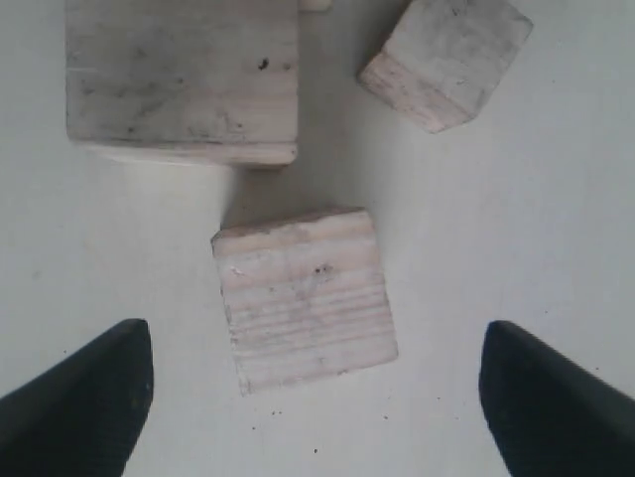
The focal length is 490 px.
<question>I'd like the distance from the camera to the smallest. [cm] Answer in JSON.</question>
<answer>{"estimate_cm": 16.4}</answer>
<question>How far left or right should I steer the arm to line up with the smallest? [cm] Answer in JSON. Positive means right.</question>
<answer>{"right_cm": 4.5}</answer>
